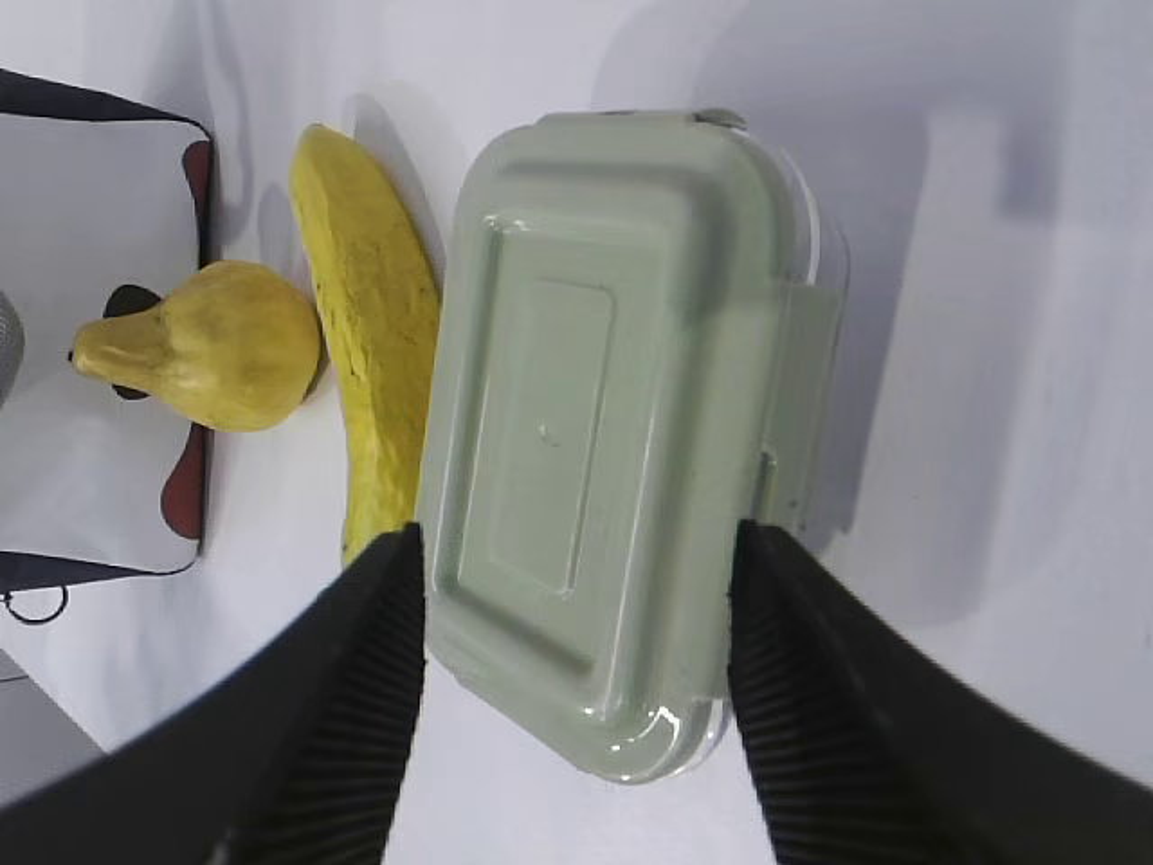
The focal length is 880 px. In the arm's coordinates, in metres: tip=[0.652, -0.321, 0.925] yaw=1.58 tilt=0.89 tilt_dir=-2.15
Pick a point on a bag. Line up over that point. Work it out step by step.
Bag: at (105, 172)
Going straight down, the gripper lands at: (929, 514)
Error right in the picture: about -0.380 m
Error up in the picture: about 0.146 m
Picture right, in the arm's axes = (cos(yaw), sin(yaw)) = (cos(1.58), sin(1.58)) = (-0.009, 1.000)
Picture up, in the arm's axes = (-sin(yaw), cos(yaw)) = (-1.000, -0.009)
Move = error right * picture right + error up * picture up = -0.380 * (-0.009, 1.000) + 0.146 * (-1.000, -0.009) = (-0.143, -0.381) m
Target = tip + move = (0.652, -0.321) + (-0.143, -0.381) = (0.509, -0.702) m
Distance to move = sqrt((-0.143)^2 + (-0.381)^2) = 0.407 m
Already lined up (within 0.02 m)? 0.407 >= 0.02, so no
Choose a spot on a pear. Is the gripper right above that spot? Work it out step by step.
Pear: at (226, 350)
Going straight down, the gripper lands at: (929, 514)
Error right in the picture: about -0.265 m
Error up in the picture: about 0.052 m
Picture right, in the arm's axes = (cos(yaw), sin(yaw)) = (cos(1.58), sin(1.58)) = (-0.009, 1.000)
Picture up, in the arm's axes = (-sin(yaw), cos(yaw)) = (-1.000, -0.009)
Move = error right * picture right + error up * picture up = -0.265 * (-0.009, 1.000) + 0.052 * (-1.000, -0.009) = (-0.050, -0.265) m
Target = tip + move = (0.652, -0.321) + (-0.050, -0.265) = (0.602, -0.586) m
Distance to move = sqrt((-0.050)^2 + (-0.265)^2) = 0.270 m
Lined up (within 0.02 m)? 0.270 >= 0.02, so no
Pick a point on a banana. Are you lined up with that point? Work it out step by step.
Banana: at (379, 301)
Going straight down, the gripper lands at: (929, 514)
Error right in the picture: about -0.185 m
Error up in the picture: about 0.066 m
Picture right, in the arm's axes = (cos(yaw), sin(yaw)) = (cos(1.58), sin(1.58)) = (-0.009, 1.000)
Picture up, in the arm's axes = (-sin(yaw), cos(yaw)) = (-1.000, -0.009)
Move = error right * picture right + error up * picture up = -0.185 * (-0.009, 1.000) + 0.066 * (-1.000, -0.009) = (-0.064, -0.186) m
Target = tip + move = (0.652, -0.321) + (-0.064, -0.186) = (0.588, -0.507) m
Distance to move = sqrt((-0.064)^2 + (-0.186)^2) = 0.197 m
Lined up (within 0.02 m)? 0.197 >= 0.02, so no
